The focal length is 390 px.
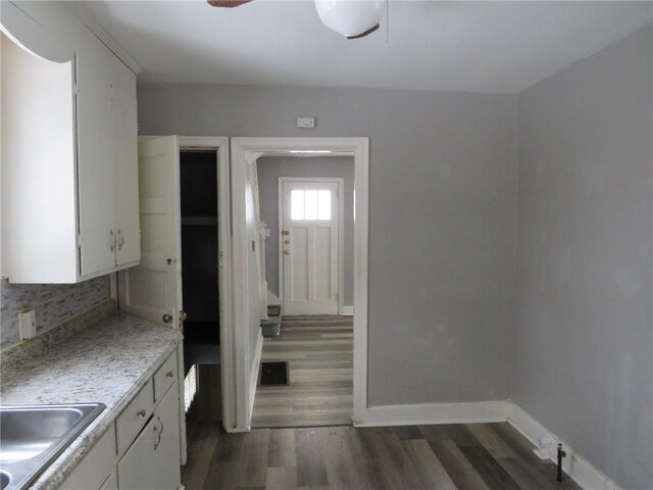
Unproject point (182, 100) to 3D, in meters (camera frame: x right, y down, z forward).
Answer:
(-0.95, -0.95, 2.60)

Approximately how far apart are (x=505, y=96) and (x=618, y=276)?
1.47 metres

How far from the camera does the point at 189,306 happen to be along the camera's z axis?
360 cm

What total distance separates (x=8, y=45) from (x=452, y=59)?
6.85 ft

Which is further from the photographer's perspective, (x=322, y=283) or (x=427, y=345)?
(x=322, y=283)

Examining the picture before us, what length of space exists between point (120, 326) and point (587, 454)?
268cm

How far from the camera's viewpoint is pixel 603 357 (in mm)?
2082

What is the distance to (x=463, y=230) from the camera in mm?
2816

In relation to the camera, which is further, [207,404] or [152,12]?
[207,404]

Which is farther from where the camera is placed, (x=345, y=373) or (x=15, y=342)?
(x=345, y=373)

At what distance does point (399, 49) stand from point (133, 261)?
6.06 ft

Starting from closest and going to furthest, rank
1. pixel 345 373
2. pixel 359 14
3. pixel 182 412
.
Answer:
pixel 359 14, pixel 182 412, pixel 345 373

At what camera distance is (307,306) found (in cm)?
584

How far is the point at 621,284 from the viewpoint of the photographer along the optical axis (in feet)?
6.44

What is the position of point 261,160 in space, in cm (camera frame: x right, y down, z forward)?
(-92, -120, 562)

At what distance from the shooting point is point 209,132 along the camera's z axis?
103 inches

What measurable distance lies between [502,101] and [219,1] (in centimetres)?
231

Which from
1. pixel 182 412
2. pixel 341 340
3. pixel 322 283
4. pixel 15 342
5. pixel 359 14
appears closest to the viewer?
pixel 359 14

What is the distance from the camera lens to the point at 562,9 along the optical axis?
1.71m

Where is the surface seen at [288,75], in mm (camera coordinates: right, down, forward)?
(-238, -1055, 2451)

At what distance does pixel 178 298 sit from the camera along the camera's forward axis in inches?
89.4

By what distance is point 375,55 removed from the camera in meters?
2.17

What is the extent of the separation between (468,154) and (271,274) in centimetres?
364
